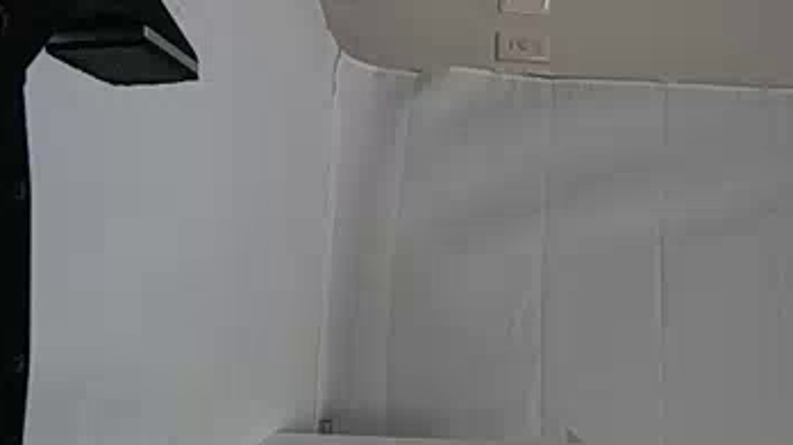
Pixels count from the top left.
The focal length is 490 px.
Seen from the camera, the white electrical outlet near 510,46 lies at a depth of 110 cm.
